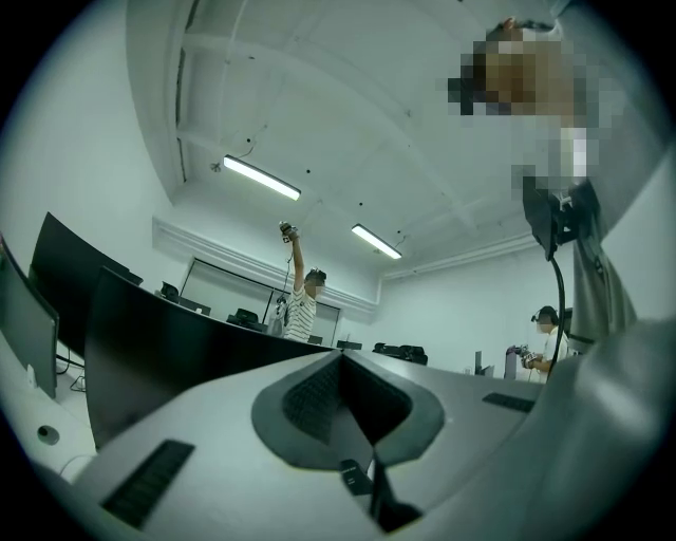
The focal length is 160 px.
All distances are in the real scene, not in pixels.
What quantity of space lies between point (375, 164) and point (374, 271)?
295.5 centimetres

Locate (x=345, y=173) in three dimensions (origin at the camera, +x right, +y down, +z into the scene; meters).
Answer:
(0.117, -1.522, 2.266)

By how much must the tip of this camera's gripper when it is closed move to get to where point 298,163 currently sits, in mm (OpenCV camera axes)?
(-642, -1763, 2098)

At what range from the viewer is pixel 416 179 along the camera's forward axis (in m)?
2.061

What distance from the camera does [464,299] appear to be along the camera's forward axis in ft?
8.498

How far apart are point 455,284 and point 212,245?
4795 mm

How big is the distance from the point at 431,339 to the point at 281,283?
3293 millimetres

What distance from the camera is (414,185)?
2.167 meters

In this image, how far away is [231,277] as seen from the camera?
2.942 metres

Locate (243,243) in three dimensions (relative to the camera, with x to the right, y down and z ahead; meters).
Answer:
(-1.924, -0.557, 2.933)

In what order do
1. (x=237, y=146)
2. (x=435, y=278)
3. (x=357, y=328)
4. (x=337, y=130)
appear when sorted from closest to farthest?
(x=337, y=130)
(x=237, y=146)
(x=435, y=278)
(x=357, y=328)

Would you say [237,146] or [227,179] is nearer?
[237,146]

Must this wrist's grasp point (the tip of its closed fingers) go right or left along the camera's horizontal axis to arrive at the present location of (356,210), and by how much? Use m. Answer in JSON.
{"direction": "right", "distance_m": 0.339}

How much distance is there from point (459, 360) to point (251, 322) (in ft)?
11.405

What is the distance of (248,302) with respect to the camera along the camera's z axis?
3036 mm

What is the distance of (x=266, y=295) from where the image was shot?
3264mm

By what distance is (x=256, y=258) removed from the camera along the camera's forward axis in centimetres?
288.6

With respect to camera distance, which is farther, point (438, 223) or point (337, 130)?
point (438, 223)

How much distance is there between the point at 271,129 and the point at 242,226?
6.422 feet

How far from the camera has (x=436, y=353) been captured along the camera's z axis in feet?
8.622

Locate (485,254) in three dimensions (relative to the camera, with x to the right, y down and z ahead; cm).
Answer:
(263.3, -30.3, 225.8)

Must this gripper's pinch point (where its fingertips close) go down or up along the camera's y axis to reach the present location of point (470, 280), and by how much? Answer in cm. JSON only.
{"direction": "down", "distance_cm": 13.4}

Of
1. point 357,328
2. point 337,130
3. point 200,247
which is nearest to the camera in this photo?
point 337,130

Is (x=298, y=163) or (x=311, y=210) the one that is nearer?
(x=298, y=163)

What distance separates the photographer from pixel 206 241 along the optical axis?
243.0 cm

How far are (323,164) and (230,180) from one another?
1916mm

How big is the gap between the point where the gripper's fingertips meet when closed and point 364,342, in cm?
448.8
